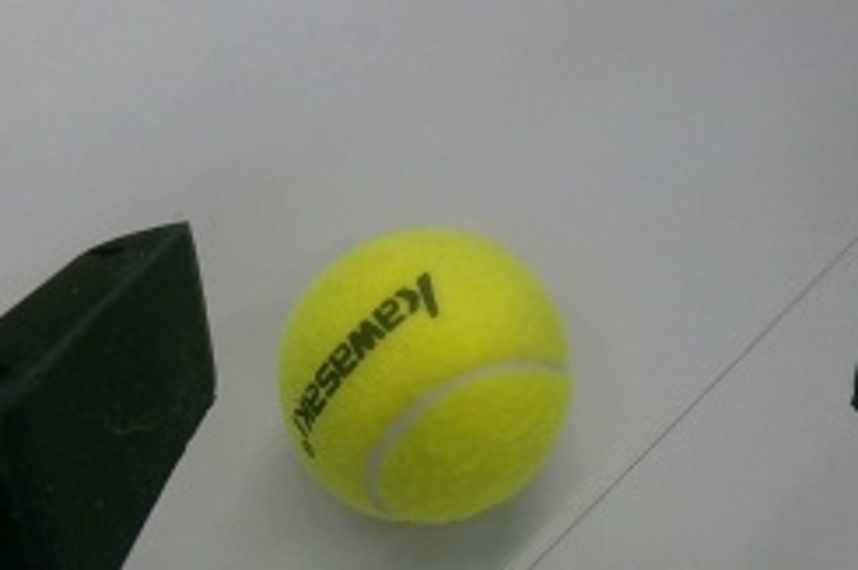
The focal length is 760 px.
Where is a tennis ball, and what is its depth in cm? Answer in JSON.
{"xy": [421, 347], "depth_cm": 14.5}
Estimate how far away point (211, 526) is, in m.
0.183
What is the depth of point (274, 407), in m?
0.200
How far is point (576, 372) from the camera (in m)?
0.217
